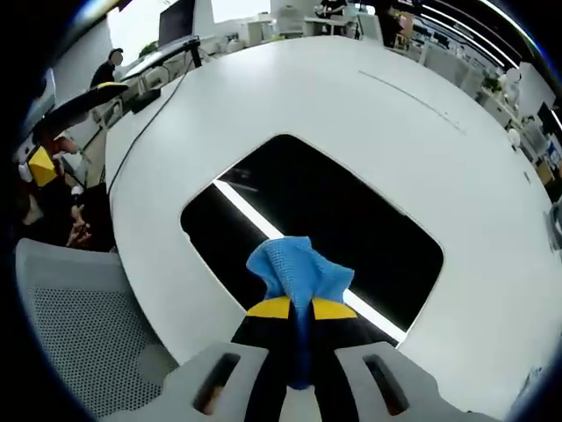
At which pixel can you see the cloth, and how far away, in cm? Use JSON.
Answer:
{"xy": [299, 271], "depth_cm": 10.6}

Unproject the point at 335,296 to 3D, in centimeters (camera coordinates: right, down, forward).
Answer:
(2.9, 5.5, 11.4)

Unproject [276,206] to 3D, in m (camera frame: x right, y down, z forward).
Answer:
(-0.015, -0.008, 0.164)

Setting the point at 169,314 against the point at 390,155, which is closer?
the point at 169,314

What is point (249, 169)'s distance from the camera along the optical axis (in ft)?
0.604

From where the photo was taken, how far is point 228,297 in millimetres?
132

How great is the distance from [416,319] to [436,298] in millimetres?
33

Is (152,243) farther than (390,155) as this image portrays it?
No

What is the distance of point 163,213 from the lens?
167mm

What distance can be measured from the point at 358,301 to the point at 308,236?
6.7cm

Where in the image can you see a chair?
(83, 334)

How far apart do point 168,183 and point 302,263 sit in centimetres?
18.6

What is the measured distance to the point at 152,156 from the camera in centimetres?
21.1

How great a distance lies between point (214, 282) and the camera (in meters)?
0.137

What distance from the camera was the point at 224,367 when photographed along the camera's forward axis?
4.7 centimetres

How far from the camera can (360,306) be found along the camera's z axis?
0.407ft

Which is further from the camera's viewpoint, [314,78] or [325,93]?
[314,78]

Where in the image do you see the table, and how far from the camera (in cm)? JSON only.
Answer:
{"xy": [378, 114], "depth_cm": 23.9}

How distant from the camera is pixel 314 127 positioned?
0.715ft

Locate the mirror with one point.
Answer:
[325, 224]

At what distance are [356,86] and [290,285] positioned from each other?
37.1 cm
